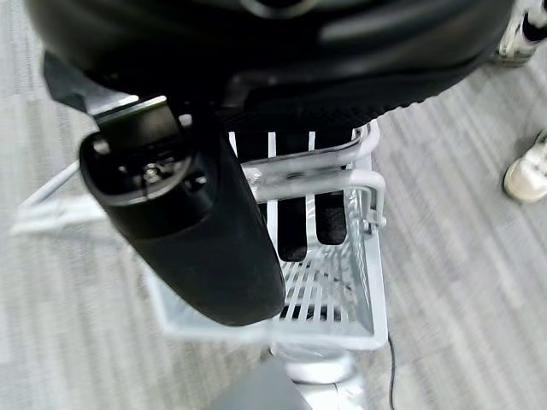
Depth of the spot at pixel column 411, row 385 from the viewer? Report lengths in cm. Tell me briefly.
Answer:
Around 56.2 centimetres.
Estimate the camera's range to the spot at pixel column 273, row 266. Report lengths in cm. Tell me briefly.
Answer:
I'd estimate 7.6 centimetres.
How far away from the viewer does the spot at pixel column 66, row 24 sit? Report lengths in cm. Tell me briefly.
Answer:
4.1 centimetres or so.
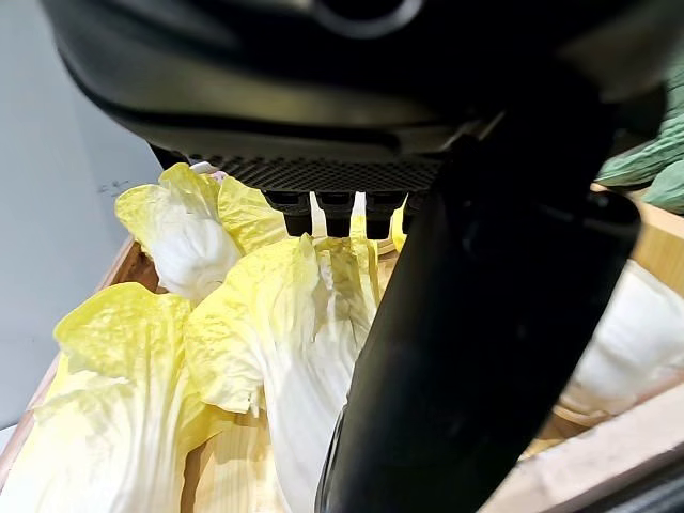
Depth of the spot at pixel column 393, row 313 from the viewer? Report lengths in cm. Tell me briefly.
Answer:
Around 6.3 centimetres.
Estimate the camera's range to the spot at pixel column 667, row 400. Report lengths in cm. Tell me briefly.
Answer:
I'd estimate 10.6 centimetres.
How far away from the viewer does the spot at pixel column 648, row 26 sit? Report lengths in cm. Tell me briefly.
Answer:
4.2 centimetres or so.
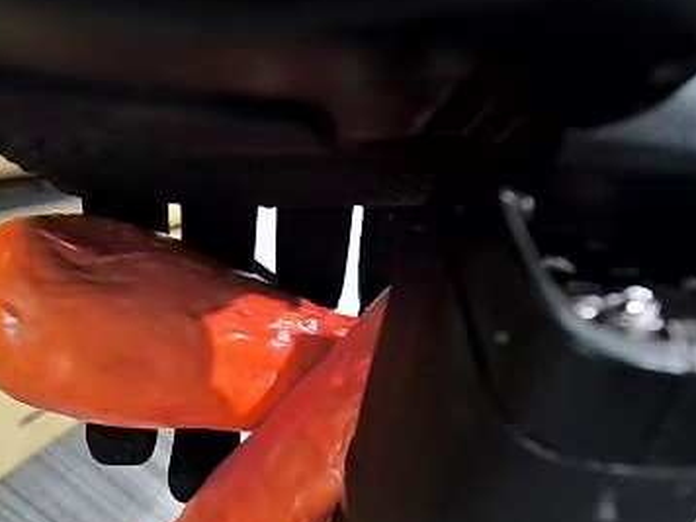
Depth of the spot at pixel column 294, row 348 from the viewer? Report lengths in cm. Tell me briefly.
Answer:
Around 10.5 centimetres.
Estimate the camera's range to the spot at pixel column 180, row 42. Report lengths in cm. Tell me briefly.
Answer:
I'd estimate 5.0 centimetres.
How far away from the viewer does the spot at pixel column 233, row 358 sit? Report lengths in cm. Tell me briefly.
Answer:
10.1 centimetres or so.
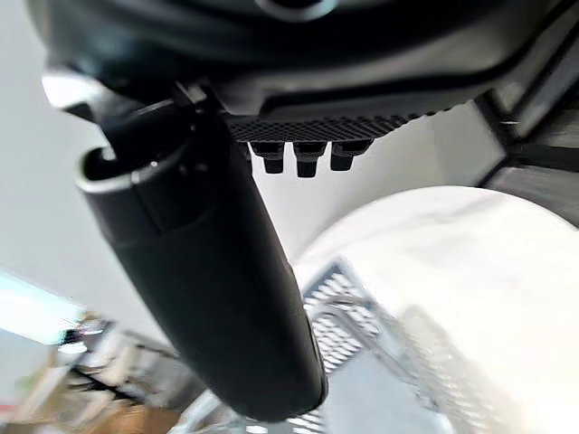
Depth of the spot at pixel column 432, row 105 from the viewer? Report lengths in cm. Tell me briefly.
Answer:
Around 6.1 centimetres.
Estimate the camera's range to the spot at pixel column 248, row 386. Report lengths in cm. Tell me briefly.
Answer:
I'd estimate 6.5 centimetres.
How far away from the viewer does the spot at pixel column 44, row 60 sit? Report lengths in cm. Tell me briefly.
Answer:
54.7 centimetres or so.
